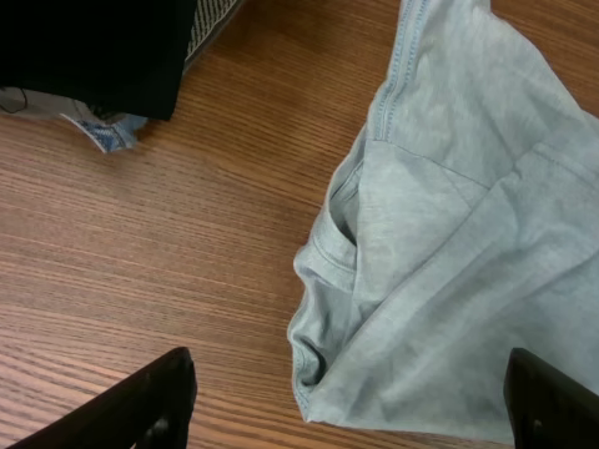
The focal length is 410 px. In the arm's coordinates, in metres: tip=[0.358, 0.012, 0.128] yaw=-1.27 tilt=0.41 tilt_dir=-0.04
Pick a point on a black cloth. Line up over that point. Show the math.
Black cloth: at (96, 50)
Going straight down, the gripper lands at: (318, 271)
Offset right in the image: about -0.067 m
Offset up in the image: about 0.079 m
Image right, in the arm's axes = (cos(yaw), sin(yaw)) = (cos(-1.27), sin(-1.27)) = (0.296, -0.955)
Image up, in the arm's axes = (-sin(yaw), cos(yaw)) = (0.955, 0.296)
Move = offset right * image right + offset up * image up = -0.067 * (0.296, -0.955) + 0.079 * (0.955, 0.296) = (0.056, 0.087) m
Goal = tip + move = (0.358, 0.012) + (0.056, 0.087) = (0.414, 0.099) m
Distance to move = sqrt(0.056^2 + 0.087^2) = 0.103 m
Lined up before moving (within 0.02 m)? 0.103 >= 0.02, so no
